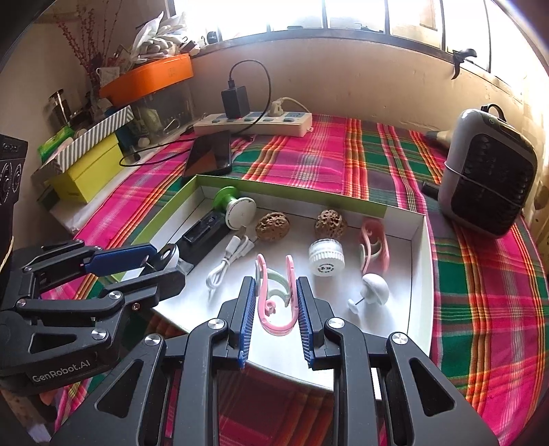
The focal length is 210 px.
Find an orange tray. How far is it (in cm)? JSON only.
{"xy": [159, 74], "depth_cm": 33.6}
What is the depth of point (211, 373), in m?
0.055
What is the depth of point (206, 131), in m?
0.409
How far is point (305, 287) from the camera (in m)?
0.106
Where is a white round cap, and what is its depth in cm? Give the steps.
Pixel: (326, 260)
Edge pixels: (326, 238), (326, 276)
Span in the image = 276 - 238 = 38 px
Real span ≈ 2.9 cm
Depth = focal length × real span / span in the image = 210 × 2.9 / 38 = 16.0 cm
